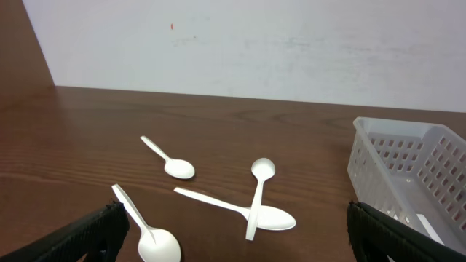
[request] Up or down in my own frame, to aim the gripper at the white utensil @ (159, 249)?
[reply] You'd move down.
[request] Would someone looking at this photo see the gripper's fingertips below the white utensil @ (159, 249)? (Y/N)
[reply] N.
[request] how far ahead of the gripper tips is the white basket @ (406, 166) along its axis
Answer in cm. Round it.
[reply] Roughly 23 cm.
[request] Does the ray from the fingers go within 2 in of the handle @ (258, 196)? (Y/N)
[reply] N
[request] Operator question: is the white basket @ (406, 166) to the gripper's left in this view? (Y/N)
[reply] N
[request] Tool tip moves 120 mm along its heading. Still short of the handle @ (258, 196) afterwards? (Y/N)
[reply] Y
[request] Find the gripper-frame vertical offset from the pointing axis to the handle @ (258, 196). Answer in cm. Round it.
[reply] The up/down offset of the handle @ (258, 196) from the tool axis, in the gripper's own frame, is 15 cm down.
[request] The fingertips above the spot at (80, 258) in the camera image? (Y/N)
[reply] Y.
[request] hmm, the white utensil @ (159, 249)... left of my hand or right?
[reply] For the white utensil @ (159, 249), it's left.
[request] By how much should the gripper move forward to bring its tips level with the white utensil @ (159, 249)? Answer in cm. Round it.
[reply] 10 cm in the pointing direction.
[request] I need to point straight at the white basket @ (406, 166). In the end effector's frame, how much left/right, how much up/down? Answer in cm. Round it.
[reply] It's 27 cm to the right and 14 cm down.
